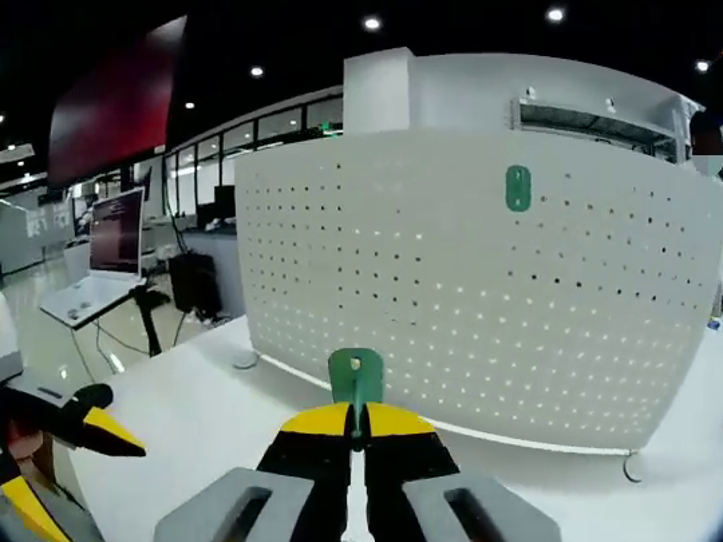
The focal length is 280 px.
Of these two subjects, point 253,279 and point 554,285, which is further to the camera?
point 253,279

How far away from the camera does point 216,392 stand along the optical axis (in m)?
0.395

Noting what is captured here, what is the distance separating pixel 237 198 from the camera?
0.437m

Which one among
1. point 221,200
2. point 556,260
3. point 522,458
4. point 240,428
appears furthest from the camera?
point 221,200

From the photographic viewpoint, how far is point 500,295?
269 mm

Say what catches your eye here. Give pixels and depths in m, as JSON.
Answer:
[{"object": "mounting plate", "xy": [488, 291], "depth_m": 0.275}]

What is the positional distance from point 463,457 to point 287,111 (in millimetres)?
4459

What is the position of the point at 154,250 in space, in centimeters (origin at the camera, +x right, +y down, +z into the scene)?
(-343.9, -33.8, 379.3)

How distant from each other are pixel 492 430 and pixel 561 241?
0.836 ft

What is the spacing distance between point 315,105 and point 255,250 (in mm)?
3783

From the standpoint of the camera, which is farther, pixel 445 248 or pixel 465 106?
pixel 465 106

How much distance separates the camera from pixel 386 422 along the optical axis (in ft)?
0.295

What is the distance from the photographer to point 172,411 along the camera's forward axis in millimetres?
330

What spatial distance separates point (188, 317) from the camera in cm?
227.3

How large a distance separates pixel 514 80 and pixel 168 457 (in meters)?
3.112

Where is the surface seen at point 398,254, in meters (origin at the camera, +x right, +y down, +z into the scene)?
(0.042, -0.018, 0.317)

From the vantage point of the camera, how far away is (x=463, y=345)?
0.303 meters

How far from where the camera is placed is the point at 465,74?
212.0cm
